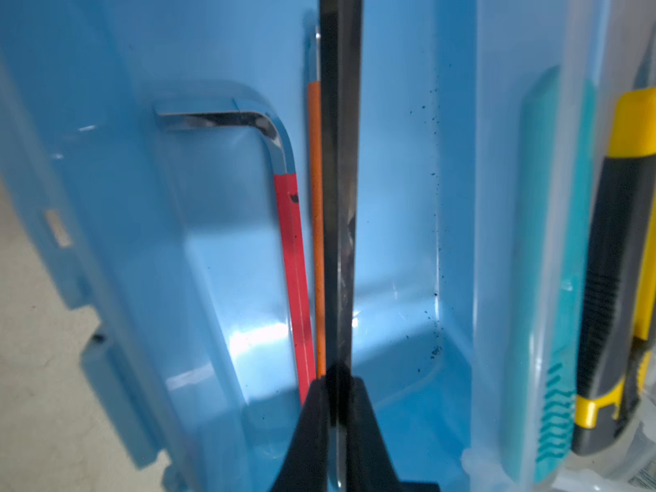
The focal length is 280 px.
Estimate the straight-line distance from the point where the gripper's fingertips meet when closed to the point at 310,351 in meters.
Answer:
0.058

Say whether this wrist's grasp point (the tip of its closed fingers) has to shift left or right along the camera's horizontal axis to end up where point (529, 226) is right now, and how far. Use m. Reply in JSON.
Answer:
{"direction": "right", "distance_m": 0.057}

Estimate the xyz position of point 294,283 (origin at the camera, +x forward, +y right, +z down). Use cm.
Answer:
(14.1, -1.7, 1.8)

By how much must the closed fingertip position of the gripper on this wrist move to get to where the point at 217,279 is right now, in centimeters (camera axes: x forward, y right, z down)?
(3.7, -5.4, -3.3)

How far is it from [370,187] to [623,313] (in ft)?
0.370

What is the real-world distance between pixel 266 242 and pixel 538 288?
0.359ft

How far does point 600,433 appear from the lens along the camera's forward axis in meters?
0.117

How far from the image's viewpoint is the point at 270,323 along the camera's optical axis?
0.488 feet

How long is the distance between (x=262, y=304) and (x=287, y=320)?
0.017m

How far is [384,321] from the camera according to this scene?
17.7 cm

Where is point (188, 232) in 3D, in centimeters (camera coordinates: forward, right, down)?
(12.3, -6.1, -0.6)

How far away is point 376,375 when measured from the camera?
0.185 m

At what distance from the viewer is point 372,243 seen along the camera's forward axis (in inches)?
6.19

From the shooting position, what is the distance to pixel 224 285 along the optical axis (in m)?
0.135

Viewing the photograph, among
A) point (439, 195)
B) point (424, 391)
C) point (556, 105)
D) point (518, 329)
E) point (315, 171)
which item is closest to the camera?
point (556, 105)

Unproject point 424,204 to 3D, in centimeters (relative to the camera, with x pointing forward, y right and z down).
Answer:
(16.3, 5.8, -2.3)

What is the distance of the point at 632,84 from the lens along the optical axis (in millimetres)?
84

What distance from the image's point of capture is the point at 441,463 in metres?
0.159

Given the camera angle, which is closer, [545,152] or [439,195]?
[545,152]

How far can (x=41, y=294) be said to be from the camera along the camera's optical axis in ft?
0.379

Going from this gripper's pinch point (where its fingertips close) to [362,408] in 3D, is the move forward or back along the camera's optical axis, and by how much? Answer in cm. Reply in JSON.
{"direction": "back", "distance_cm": 1.8}

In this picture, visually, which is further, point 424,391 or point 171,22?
point 424,391

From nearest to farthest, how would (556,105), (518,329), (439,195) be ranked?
(556,105)
(518,329)
(439,195)

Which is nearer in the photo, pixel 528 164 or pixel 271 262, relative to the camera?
pixel 528 164

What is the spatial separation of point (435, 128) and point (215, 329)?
15.3cm

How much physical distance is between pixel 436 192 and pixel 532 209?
90mm

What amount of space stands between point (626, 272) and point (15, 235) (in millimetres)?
225
